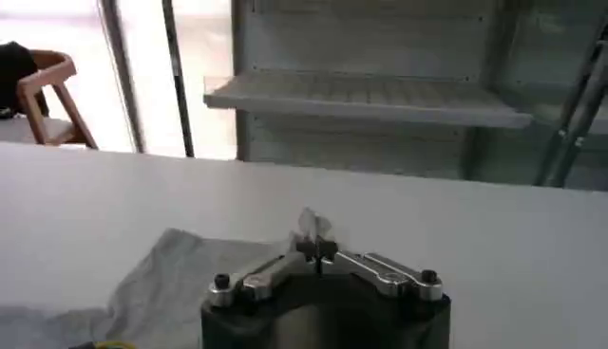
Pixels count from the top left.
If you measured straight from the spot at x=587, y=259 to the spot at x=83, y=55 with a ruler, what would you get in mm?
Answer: 2035 millimeters
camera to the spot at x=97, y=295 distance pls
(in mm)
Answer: 204 millimeters
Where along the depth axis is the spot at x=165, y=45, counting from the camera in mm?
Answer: 1463 millimeters
